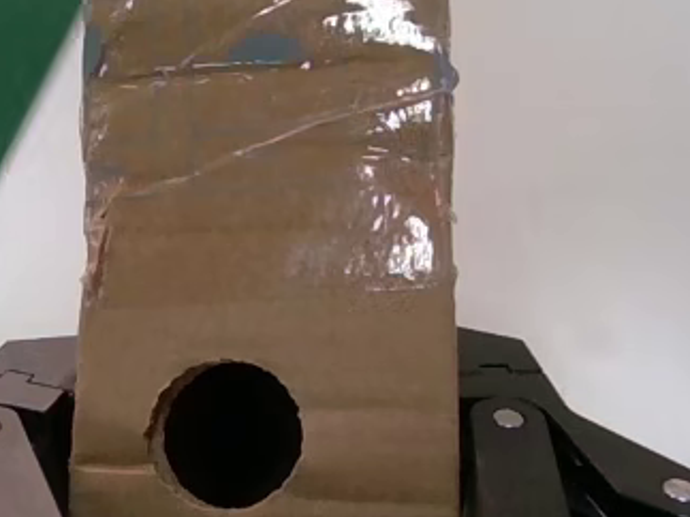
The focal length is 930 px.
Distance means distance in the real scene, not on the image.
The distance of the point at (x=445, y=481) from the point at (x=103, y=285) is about 5.0 cm.
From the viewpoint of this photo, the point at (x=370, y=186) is 12.1 cm away.
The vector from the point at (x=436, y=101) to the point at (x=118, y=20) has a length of 4.4 cm.
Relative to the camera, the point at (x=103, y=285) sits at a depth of 12.0 cm.
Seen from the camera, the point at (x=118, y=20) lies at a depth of 12.5 cm.
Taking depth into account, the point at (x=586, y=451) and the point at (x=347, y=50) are 6.0 cm apart.
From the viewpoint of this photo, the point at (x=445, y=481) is 11.5 cm away.
